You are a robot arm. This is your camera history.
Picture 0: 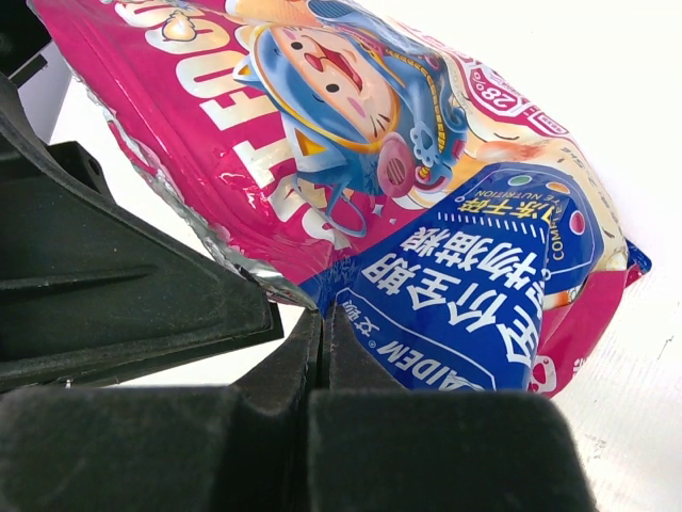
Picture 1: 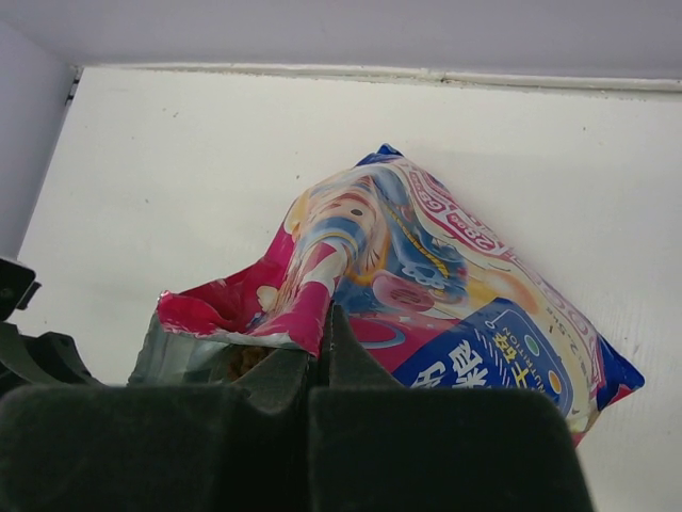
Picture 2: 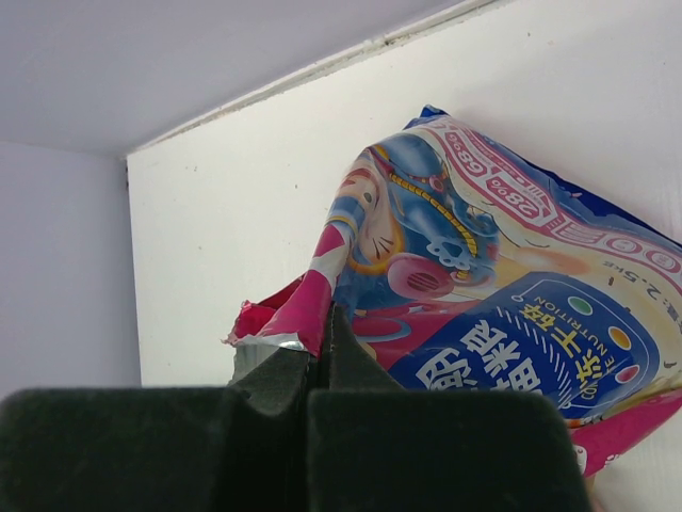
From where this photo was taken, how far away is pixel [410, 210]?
Its depth is about 25.3 cm.

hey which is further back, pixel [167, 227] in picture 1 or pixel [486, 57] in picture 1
I'd go with pixel [167, 227] in picture 1.

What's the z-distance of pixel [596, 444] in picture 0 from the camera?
Around 33.1 cm.

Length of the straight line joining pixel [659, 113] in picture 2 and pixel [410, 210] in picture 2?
They're about 24.5 cm apart.

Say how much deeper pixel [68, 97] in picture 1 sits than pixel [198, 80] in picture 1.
Roughly 11.6 cm.

